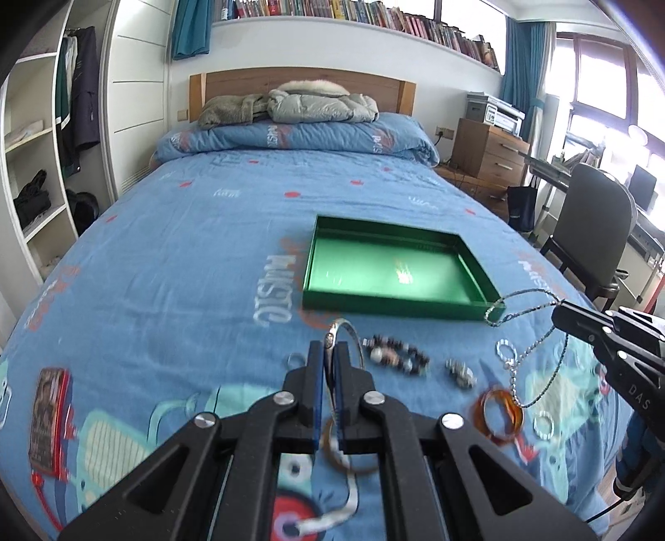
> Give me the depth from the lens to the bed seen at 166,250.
40.6 cm
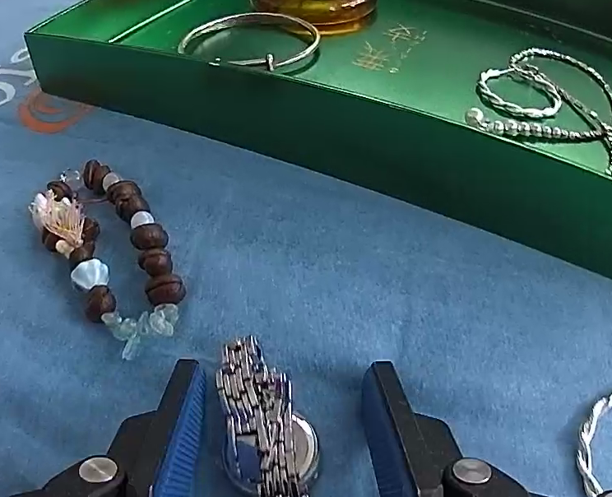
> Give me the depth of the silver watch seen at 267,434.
10.7 cm
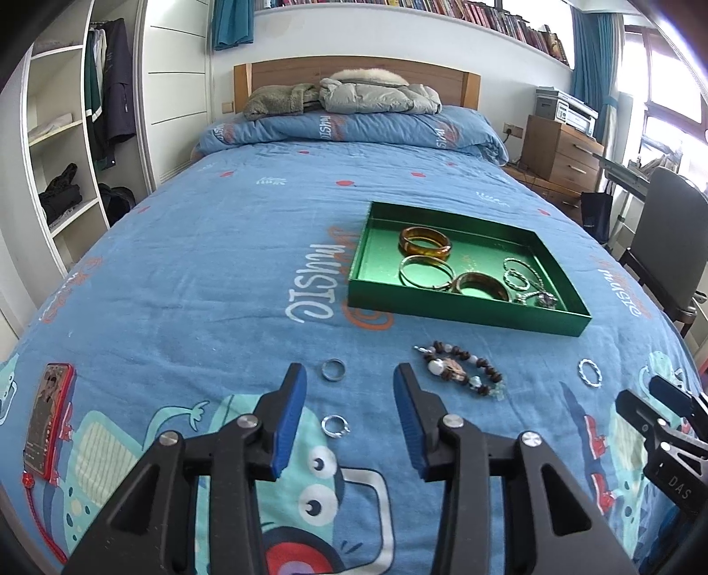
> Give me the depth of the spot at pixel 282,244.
37.2 cm
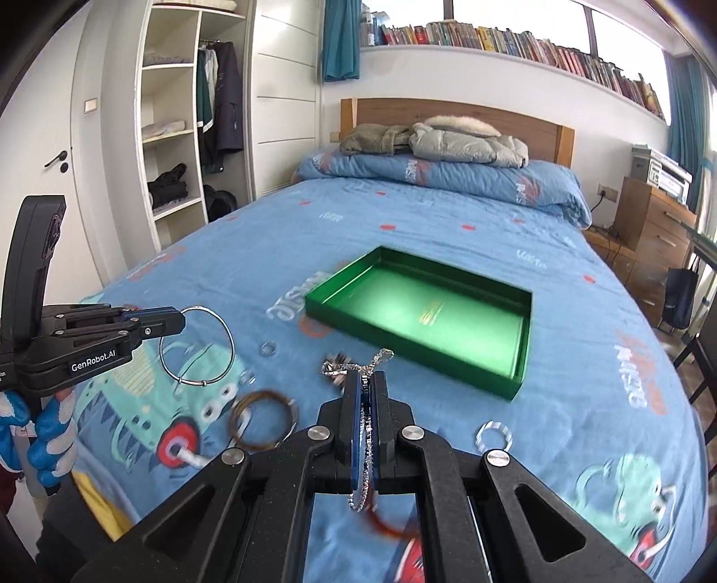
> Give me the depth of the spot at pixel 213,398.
27.6 cm
